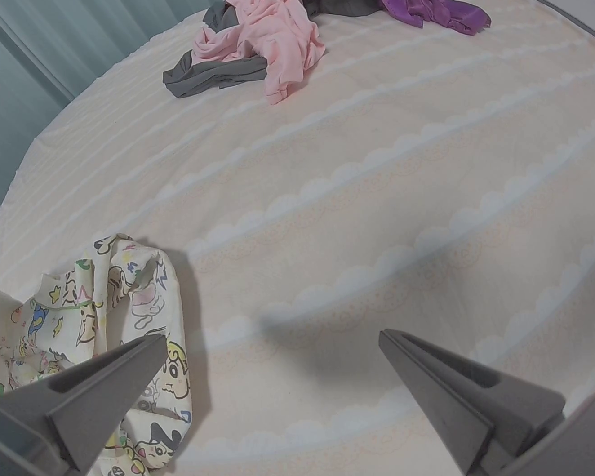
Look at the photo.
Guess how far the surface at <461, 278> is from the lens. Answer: I'd say 13.2 centimetres.
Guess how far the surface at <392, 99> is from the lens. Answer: I'd say 20.4 centimetres.
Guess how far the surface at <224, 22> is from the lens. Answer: I'd say 26.2 centimetres.
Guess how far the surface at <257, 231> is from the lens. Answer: I'd say 18.0 centimetres.
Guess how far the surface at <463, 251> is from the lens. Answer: I'd say 13.8 centimetres.
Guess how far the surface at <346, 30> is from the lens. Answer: I'd say 29.0 centimetres.
